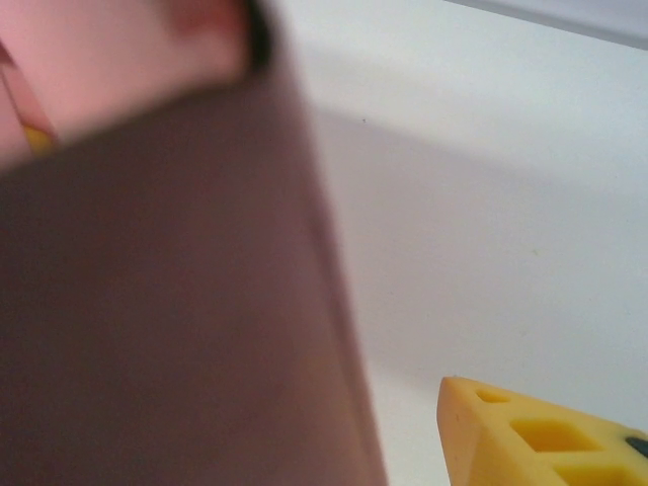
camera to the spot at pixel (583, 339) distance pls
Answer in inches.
9.2 inches
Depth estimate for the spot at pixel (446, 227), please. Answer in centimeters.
27.2 centimeters
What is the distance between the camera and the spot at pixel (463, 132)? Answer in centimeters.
30.7 centimeters
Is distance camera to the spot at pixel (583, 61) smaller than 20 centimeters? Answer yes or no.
No
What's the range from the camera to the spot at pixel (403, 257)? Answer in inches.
10.4 inches
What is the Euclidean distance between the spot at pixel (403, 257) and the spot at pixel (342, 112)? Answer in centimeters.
13.4 centimeters
